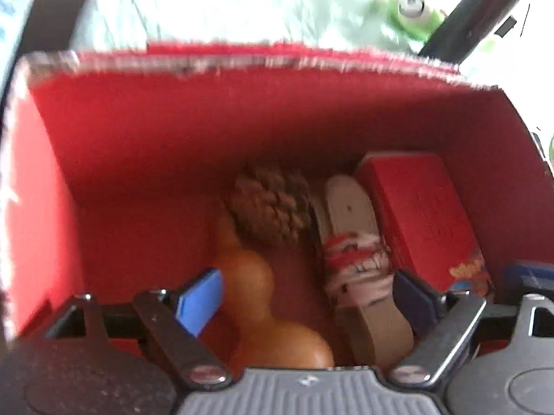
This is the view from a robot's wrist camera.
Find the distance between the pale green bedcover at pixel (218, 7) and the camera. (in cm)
33.2cm
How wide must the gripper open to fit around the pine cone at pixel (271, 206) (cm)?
5.4cm
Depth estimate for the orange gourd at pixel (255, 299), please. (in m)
0.179m
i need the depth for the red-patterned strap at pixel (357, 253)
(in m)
0.220m
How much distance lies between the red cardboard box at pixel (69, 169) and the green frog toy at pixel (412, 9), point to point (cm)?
45.1cm
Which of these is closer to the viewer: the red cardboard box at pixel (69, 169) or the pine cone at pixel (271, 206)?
the red cardboard box
